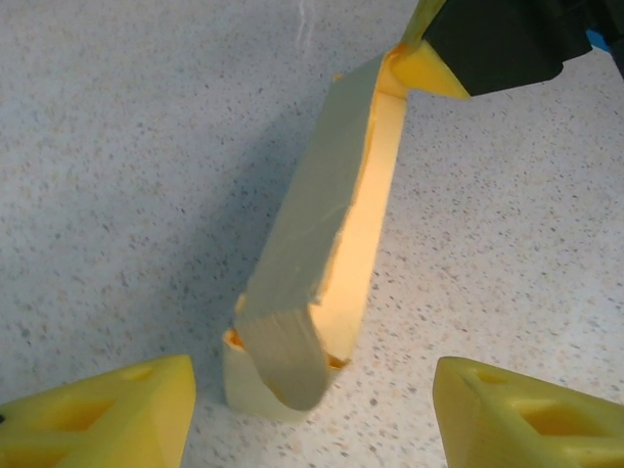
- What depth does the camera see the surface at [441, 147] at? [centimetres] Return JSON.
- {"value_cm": 34.7}
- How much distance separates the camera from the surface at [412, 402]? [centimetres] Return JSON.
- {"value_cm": 22.1}
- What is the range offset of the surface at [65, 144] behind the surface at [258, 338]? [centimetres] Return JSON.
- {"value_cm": 16.3}
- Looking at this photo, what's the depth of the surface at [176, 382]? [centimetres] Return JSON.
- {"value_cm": 8.3}
